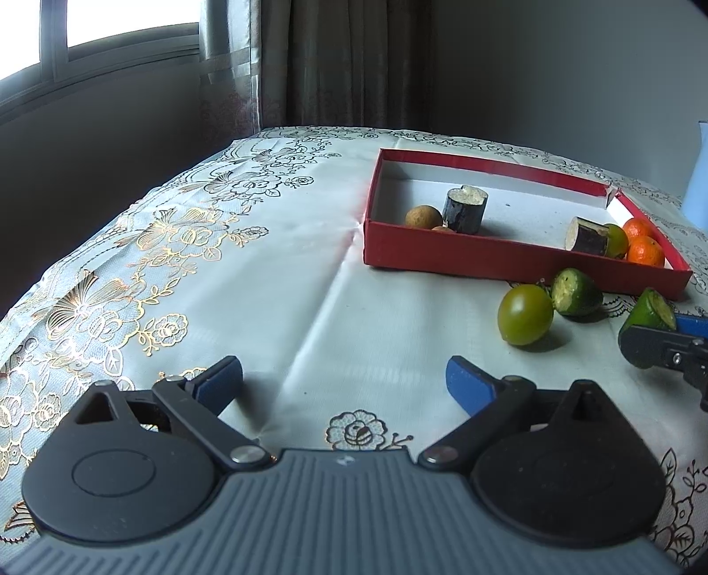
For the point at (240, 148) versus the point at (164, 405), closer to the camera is the point at (164, 405).
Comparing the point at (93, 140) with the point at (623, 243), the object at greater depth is the point at (93, 140).
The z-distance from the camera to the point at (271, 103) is 643mm.
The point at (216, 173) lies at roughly 404mm from the camera.
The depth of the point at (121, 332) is 172mm.
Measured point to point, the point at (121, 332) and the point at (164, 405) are 129mm apart.
